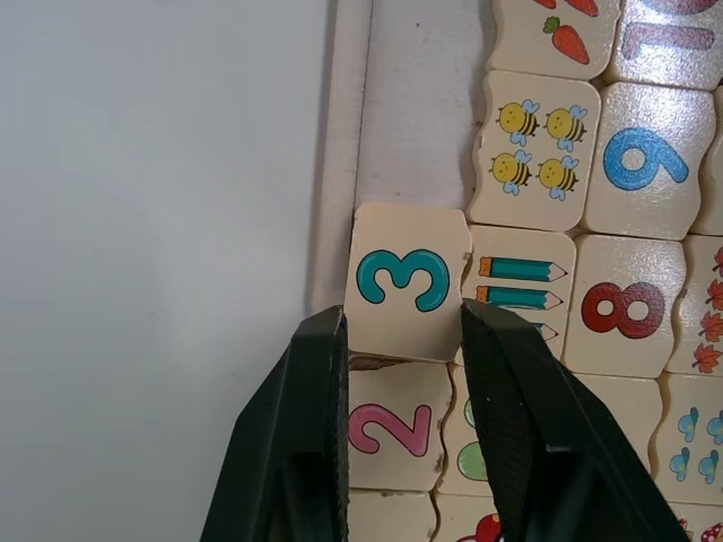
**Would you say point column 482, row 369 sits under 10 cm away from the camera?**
Yes

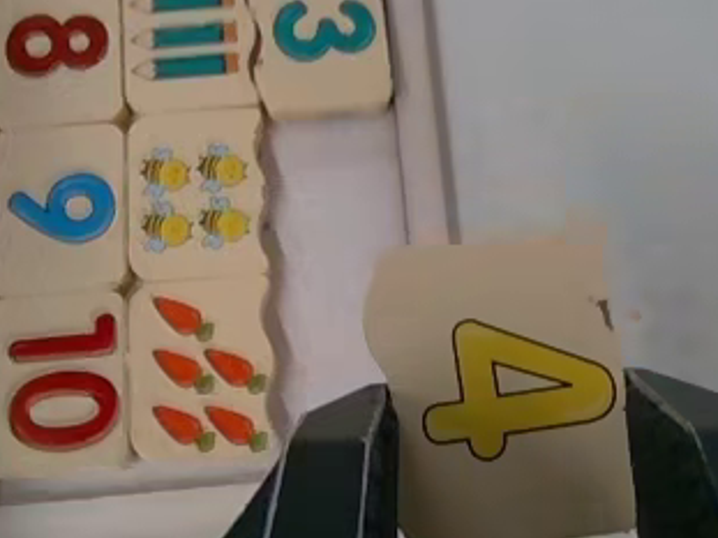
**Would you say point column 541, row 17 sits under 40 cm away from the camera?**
Yes

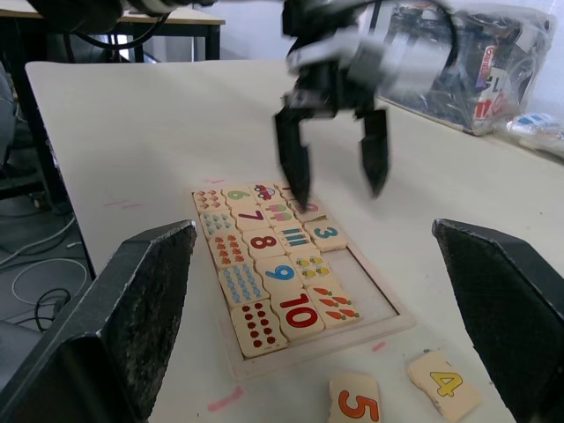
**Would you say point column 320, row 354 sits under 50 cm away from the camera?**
Yes

